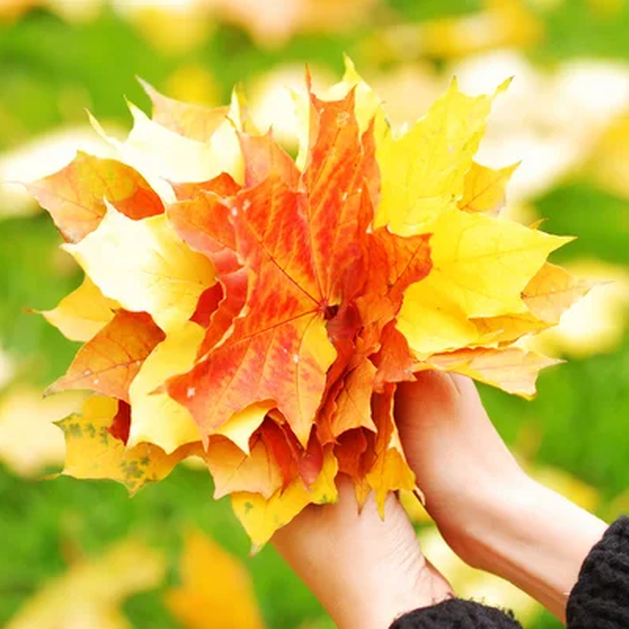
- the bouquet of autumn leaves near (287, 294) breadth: 29 cm.
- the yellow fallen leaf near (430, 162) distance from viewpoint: 97 cm.
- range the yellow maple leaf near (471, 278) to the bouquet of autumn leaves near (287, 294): 10 cm.
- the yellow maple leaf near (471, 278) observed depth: 97 cm.
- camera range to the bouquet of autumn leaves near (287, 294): 96 cm.
